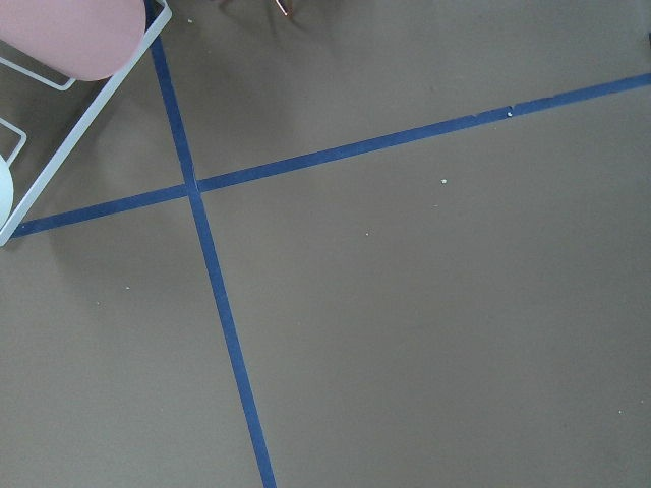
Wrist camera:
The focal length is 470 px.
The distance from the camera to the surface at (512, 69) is 15.2 in.
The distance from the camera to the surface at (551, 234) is 15.4 in.
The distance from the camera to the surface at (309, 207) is 14.8 in.
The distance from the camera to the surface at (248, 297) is 14.8 in.
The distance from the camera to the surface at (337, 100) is 14.8 in.
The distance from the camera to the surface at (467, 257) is 15.2 in.
